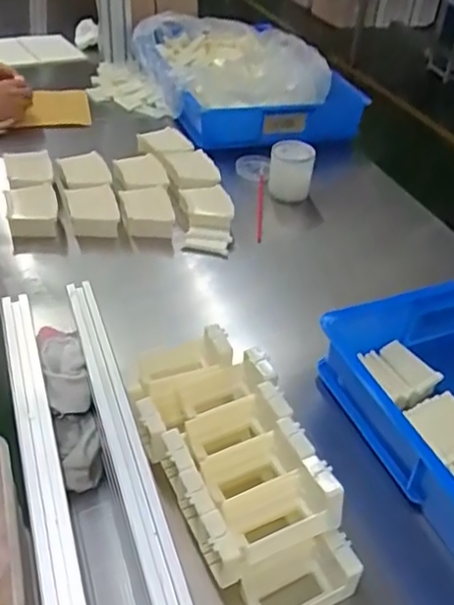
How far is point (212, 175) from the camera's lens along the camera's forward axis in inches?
46.02

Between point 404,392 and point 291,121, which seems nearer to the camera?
point 404,392

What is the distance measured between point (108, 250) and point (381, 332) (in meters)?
0.51

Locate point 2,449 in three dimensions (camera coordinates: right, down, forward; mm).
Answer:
(-437, 285, 1169)

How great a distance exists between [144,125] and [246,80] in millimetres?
293

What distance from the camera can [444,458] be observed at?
0.65 m

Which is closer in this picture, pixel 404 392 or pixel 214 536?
pixel 214 536

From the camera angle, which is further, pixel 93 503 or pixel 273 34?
pixel 273 34

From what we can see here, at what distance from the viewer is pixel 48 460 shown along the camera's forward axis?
2.972 ft

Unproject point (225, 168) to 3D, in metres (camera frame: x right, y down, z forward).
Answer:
(-0.003, -0.293, 1.300)

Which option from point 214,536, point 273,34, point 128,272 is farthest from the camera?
point 273,34

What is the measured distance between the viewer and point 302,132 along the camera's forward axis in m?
1.38

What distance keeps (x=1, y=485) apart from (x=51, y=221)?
0.52 meters

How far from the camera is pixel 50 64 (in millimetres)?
1976

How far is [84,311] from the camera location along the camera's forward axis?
722mm

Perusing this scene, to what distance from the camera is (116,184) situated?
44.87 inches

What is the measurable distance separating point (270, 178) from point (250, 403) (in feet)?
2.11

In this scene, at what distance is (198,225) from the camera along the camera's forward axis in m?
1.06

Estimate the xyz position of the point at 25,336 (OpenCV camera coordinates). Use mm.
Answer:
(-258, 44, 765)

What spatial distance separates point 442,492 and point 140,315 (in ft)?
2.41

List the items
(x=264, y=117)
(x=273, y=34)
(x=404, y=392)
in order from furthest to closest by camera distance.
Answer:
(x=273, y=34), (x=264, y=117), (x=404, y=392)

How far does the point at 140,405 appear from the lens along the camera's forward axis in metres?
0.64

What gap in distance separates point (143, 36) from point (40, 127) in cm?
48.8
